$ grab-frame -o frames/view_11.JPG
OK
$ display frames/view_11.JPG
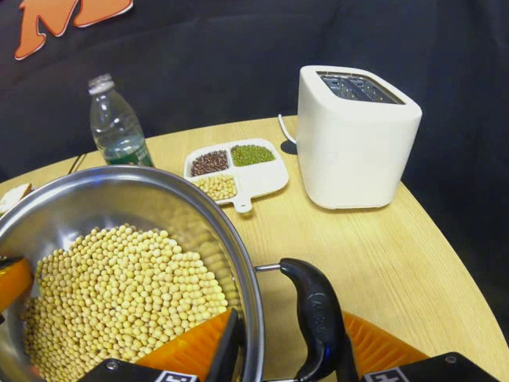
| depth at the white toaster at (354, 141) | 255mm |
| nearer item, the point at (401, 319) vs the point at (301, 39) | the point at (401, 319) |
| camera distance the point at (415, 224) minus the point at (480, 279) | -124mm |
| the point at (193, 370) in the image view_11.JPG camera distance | 71mm |
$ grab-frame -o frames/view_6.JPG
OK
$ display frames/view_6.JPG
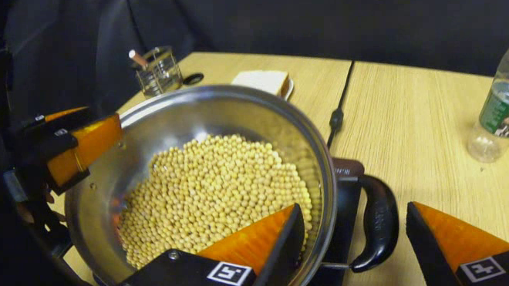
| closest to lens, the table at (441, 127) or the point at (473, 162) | the point at (473, 162) |
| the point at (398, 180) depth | 278mm |
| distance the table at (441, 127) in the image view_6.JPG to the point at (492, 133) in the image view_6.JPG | 106mm |
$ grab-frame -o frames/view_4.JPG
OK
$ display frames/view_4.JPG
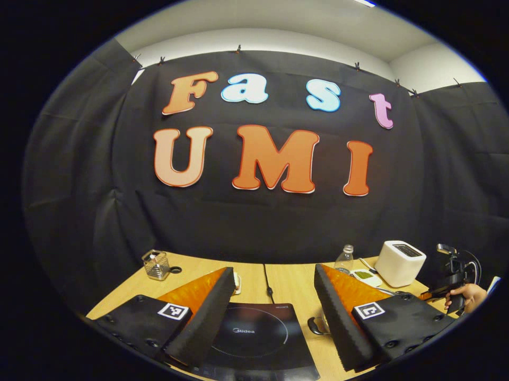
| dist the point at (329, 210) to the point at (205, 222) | 588mm |
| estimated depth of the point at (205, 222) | 766mm |
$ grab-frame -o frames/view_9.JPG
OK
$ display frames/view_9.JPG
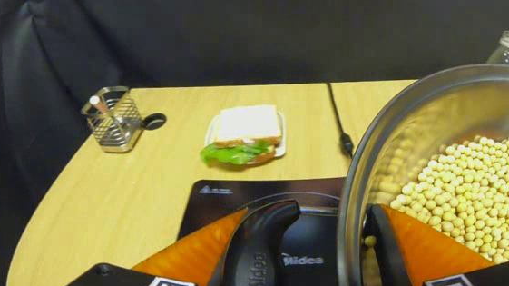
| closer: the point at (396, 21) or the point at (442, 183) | the point at (442, 183) |
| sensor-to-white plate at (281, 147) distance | 487mm |
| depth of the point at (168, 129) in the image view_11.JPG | 641mm |
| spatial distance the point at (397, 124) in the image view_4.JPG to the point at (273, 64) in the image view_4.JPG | 804mm |
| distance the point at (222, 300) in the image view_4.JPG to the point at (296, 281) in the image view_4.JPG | 578mm |
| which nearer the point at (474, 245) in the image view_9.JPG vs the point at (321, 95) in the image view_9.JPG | the point at (474, 245) in the image view_9.JPG |
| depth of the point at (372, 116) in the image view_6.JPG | 369mm |
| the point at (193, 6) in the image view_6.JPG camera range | 615mm |
